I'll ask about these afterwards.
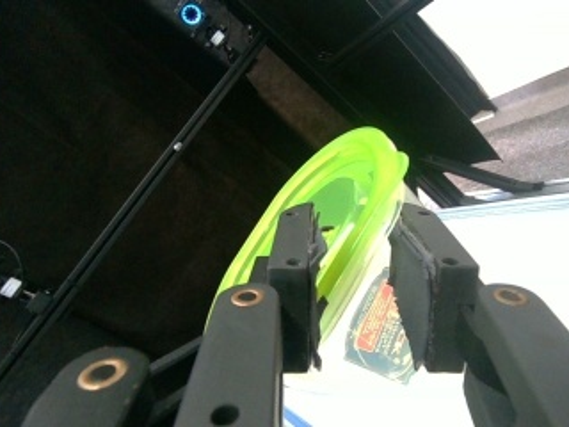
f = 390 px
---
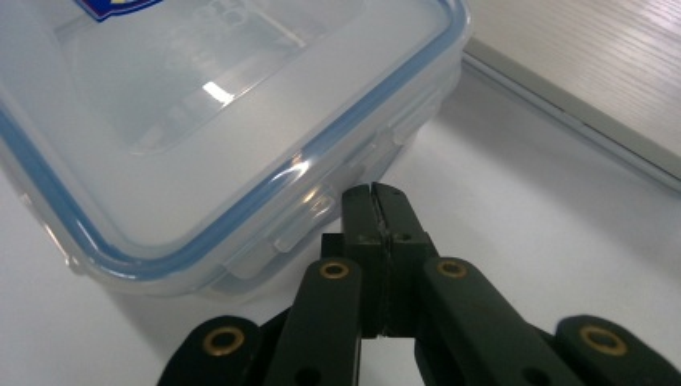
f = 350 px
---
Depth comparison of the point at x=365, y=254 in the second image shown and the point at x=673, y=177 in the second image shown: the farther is the point at x=673, y=177 in the second image shown.
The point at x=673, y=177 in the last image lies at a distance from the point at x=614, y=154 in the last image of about 22 millimetres.
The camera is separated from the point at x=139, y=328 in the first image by 1167 millimetres.
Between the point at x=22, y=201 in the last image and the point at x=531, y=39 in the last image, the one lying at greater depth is the point at x=531, y=39 in the last image.
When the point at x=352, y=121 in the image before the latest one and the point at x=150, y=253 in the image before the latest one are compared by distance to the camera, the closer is the point at x=150, y=253 in the image before the latest one.
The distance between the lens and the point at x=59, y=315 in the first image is 993 millimetres.
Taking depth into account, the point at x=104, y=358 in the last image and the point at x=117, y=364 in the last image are 6 millimetres apart.
